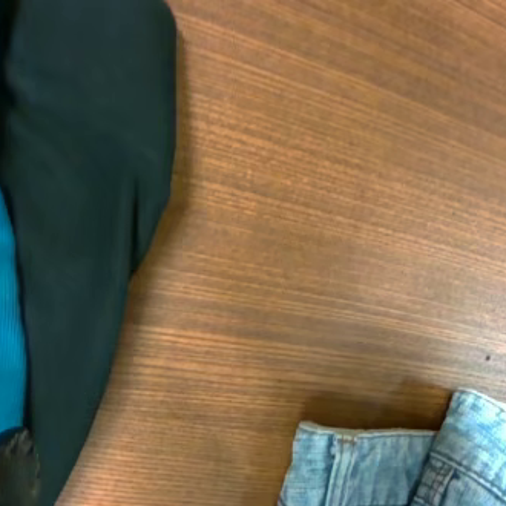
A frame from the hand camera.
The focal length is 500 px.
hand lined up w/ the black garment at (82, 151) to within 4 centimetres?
Nope
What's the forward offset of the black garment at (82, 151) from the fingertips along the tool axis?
Approximately 11.2 centimetres
